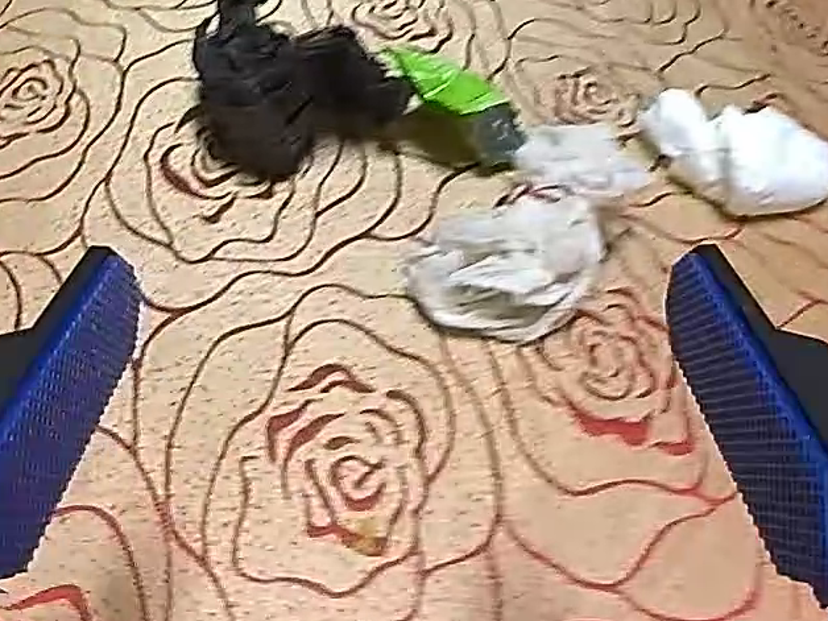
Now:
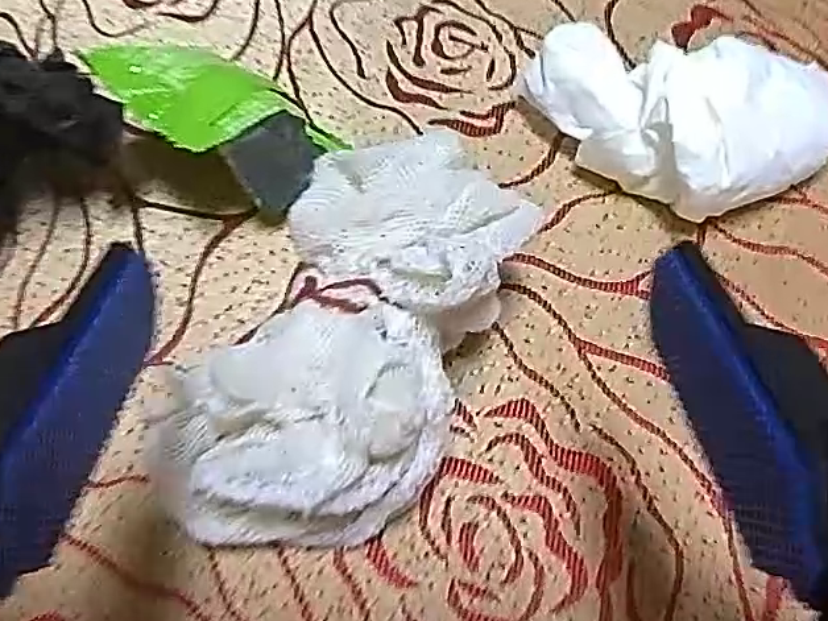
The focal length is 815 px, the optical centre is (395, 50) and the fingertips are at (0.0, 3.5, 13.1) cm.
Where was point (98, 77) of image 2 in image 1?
[399, 65]
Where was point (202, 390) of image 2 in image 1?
[457, 237]
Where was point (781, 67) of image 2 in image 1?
[804, 135]
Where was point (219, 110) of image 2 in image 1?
[472, 95]
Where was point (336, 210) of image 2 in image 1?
[542, 154]
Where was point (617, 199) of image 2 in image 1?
[691, 197]
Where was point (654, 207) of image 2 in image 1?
[713, 205]
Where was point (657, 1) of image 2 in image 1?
[731, 93]
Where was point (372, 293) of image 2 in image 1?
[565, 191]
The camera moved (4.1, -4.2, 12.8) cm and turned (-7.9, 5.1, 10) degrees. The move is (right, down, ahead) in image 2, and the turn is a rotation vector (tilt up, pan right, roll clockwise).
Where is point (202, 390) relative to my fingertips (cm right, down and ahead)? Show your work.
Match in image 1: (457, 237)
Lens distortion: too large to triangulate
Estimated depth ≈ 14.0 cm
Right of the camera ≈ -3.6 cm
Down from the camera ≈ 6.4 cm
Offset = (right, down, depth) − fingertips = (-3.6, 6.4, 14.0) − (0.0, 3.5, 13.1) = (-3.6, 2.9, 0.9) cm
Between the fingers? no
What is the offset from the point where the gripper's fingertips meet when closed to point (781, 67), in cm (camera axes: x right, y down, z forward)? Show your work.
Match in image 1: (804, 135)
Lens distortion: noticeable, but triangulation still works here
With the camera's turn undone = (804, 135) rotated by (7.9, -5.1, -10) degrees = (716, -42)
Shift in y = -42 − 67 = -109 px
Pixels from centre = -42 − 50 = -92 px
Depth = (focal length × move down − pixels from centre × move ahead) ÷ shift = (815 × (-4.2) − (-92) × 12.8) ÷ (-109) = (-3423 − (-1177.6)) ÷ (-109) = -2245.4 ÷ (-109) = 20.6 cm
Right of the camera ≈ 10.6 cm
Down from the camera ≈ 0.5 cm
Offset = (right, down, depth) − fingertips = (10.6, 0.5, 20.6) − (0.0, 3.5, 13.1) = (10.6, -3.0, 7.5) cm
Between the fingers? no
